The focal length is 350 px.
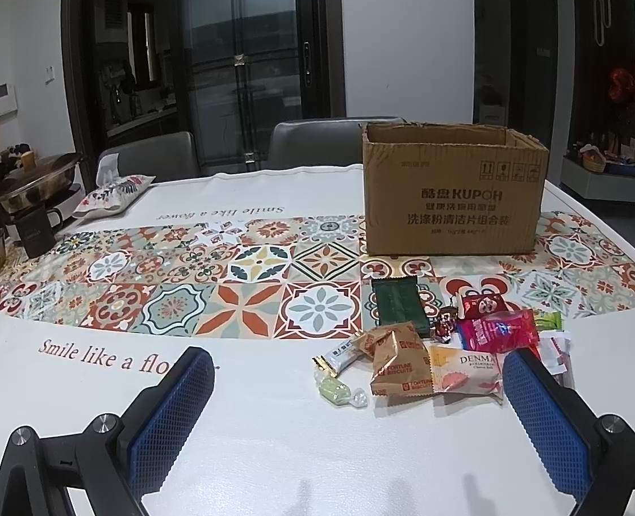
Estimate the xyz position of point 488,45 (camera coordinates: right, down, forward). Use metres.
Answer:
(1.830, -2.388, 3.014)

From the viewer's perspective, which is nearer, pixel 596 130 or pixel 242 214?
pixel 242 214

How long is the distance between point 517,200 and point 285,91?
1.43 m

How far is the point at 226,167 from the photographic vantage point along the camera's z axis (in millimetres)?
1775

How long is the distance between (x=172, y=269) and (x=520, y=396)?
0.48m

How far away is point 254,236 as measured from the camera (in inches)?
21.34

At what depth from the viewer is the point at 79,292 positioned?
44.8cm

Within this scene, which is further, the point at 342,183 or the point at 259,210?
the point at 342,183

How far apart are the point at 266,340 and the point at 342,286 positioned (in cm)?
11.5

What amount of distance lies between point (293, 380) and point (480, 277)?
0.25 meters

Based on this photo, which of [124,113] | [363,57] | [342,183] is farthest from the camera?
[124,113]

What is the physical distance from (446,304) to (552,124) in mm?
2863

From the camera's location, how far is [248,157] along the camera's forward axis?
5.668 feet

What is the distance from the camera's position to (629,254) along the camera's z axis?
383mm

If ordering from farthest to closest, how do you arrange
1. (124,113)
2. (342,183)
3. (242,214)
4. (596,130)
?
(124,113), (596,130), (342,183), (242,214)

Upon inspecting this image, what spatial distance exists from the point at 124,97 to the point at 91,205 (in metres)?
2.68

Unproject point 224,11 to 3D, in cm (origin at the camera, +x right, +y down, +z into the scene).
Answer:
(-48.6, -117.5, 133.5)

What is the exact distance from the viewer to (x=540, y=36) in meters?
2.15

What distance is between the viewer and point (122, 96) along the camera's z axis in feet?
8.51

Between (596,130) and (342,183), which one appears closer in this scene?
(342,183)

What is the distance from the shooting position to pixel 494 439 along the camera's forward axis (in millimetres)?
214

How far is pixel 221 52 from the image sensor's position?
4.745ft

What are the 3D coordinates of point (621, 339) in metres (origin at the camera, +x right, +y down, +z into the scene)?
(0.320, 0.091, 0.260)
